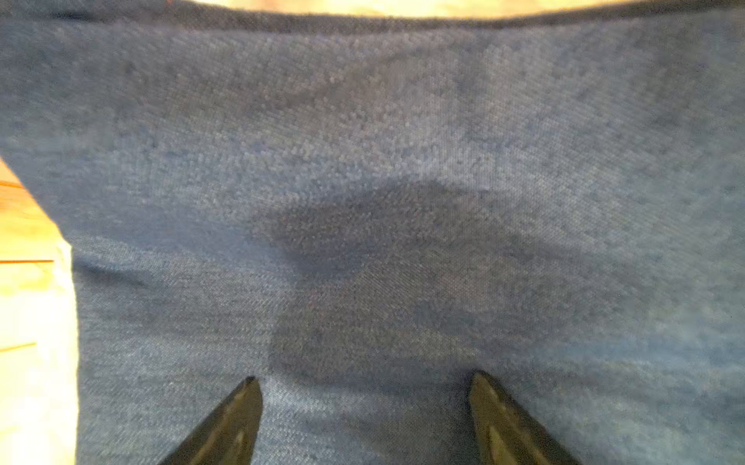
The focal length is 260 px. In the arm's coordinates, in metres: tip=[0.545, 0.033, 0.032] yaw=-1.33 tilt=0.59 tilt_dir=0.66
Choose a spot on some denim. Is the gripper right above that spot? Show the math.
Denim: at (355, 210)
Going straight down, the gripper lands at: (366, 383)
Offset right in the picture ≈ -0.002 m
Offset up in the picture ≈ 0.061 m
Picture right, in the arm's axes = (cos(yaw), sin(yaw)) = (cos(-1.33), sin(-1.33)) = (0.238, -0.971)
Picture up, in the arm's axes = (-sin(yaw), cos(yaw)) = (0.971, 0.238)
Move = offset right × picture right + offset up × picture up = -0.002 × (0.238, -0.971) + 0.061 × (0.971, 0.238) = (0.059, 0.016) m
Goal = tip + move = (0.545, 0.033) + (0.059, 0.016) = (0.604, 0.049) m
Length of the move = √(0.059² + 0.016²) = 0.061 m
Lined up (within 0.02 m)? 0.061 ≥ 0.02, so no
